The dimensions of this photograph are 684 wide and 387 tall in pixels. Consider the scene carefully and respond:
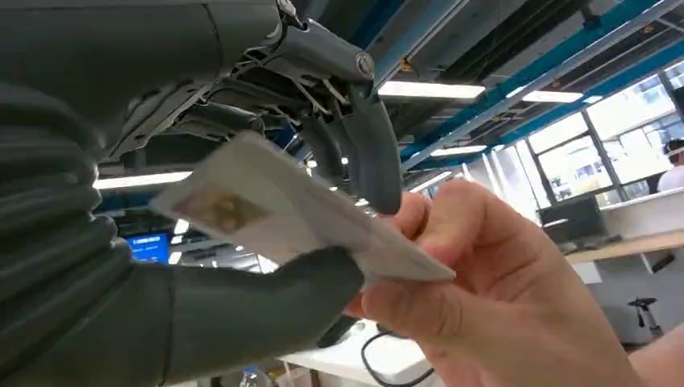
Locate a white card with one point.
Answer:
[265, 214]

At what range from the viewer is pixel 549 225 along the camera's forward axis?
2.390 meters
